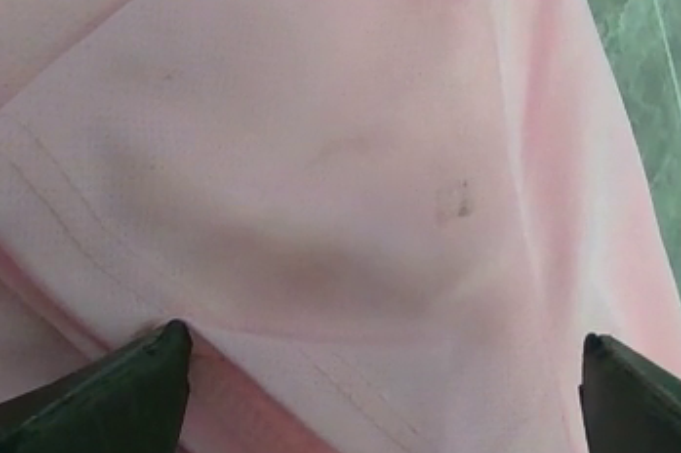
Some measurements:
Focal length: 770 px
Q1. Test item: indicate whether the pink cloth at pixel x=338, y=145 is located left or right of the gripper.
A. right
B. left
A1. B. left

